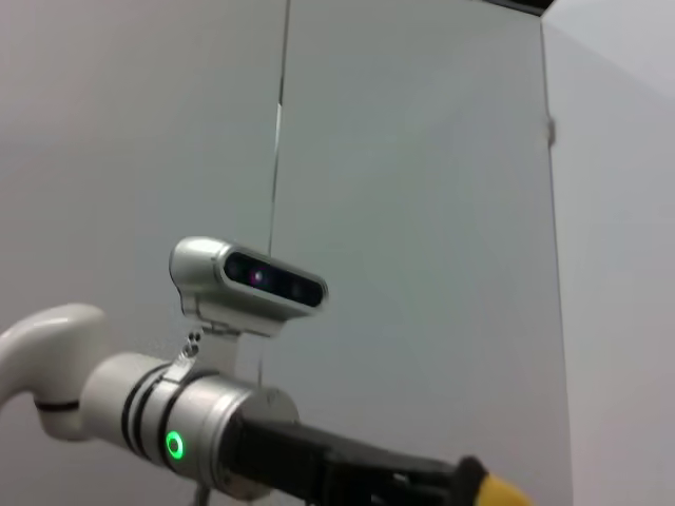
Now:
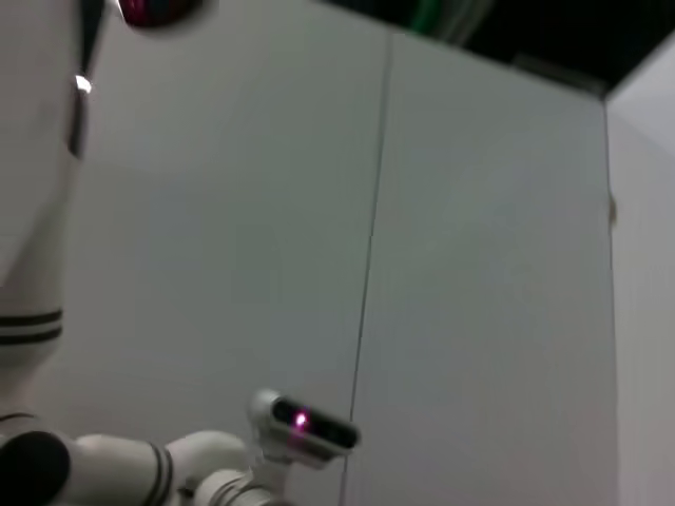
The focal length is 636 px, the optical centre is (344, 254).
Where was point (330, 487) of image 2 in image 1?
hidden
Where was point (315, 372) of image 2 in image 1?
hidden
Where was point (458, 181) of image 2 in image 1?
[375, 112]
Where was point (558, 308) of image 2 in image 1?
[495, 244]
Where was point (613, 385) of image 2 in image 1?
[559, 322]
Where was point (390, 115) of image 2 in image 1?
[292, 41]
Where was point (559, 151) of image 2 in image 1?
[490, 71]
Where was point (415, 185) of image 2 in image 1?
[325, 118]
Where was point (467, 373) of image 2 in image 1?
[394, 323]
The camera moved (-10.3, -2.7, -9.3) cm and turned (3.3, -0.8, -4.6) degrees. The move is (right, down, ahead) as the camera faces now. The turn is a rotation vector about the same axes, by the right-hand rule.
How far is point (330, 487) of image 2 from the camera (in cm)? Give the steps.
Same point in image 1: hidden, so can't triangulate
Estimated depth ~ 75.4 cm
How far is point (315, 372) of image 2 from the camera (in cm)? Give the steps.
Same point in image 1: hidden, so can't triangulate
Estimated depth ~ 79.0 cm
